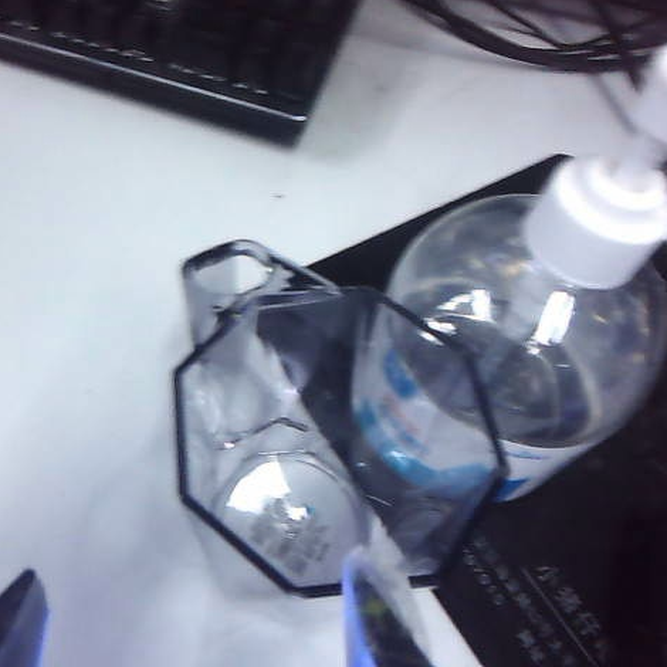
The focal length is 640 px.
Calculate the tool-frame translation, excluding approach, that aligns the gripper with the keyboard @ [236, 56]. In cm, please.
0.6 centimeters to the left; 2.9 centimeters up
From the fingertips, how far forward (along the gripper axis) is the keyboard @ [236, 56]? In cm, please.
~27.2 centimeters
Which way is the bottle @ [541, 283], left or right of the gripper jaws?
Right
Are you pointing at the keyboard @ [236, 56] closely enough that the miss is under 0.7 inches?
No
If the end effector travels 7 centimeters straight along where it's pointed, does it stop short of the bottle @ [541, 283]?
Yes
